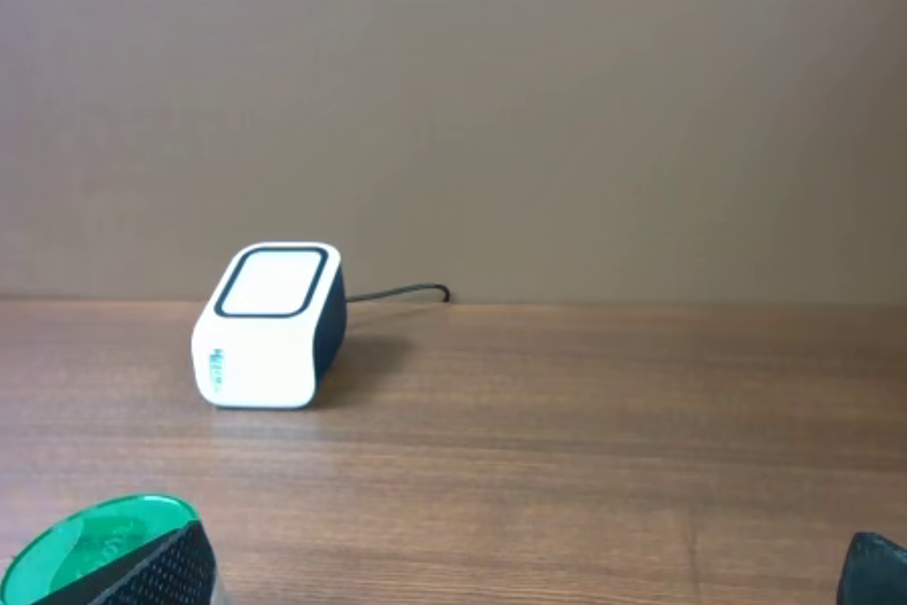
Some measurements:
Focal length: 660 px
- how far forward must the claw go to be level with the green-lidded jar
Answer in inches. No need to be exact. Just the number.
= 5
- State whether the small white scanner appears left or right of the gripper.
= left
- How far in front of the end effector tip, along its axis, is the small white scanner, in inches? No need to be exact. Just the number.
= 14
